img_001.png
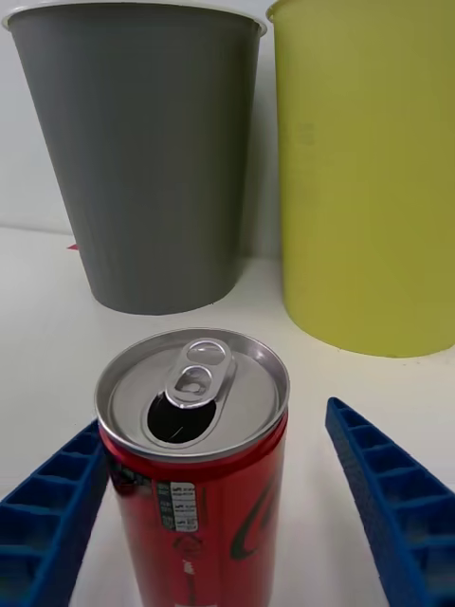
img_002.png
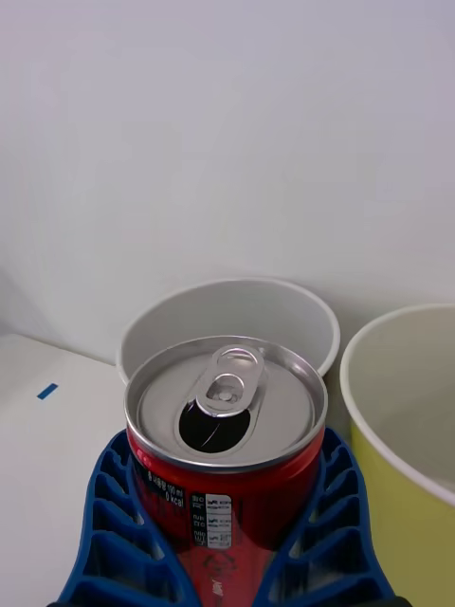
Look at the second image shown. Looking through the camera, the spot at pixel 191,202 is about 423 millimetres away.
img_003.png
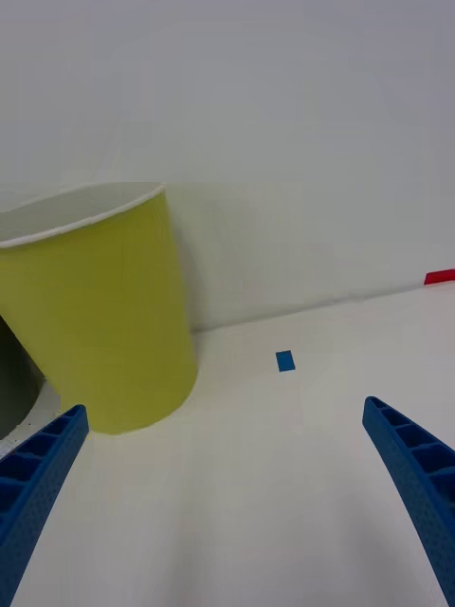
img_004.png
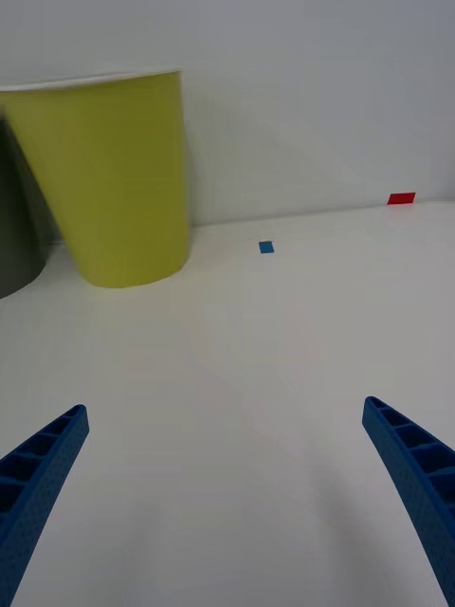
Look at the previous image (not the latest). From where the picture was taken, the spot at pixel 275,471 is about 323 millimetres away.
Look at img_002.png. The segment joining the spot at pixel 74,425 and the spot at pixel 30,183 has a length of 371 millimetres.
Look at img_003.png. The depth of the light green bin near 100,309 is 321 millimetres.
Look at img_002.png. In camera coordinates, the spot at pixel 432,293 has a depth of 345 millimetres.
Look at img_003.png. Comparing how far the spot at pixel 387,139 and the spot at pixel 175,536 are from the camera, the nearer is the spot at pixel 175,536.
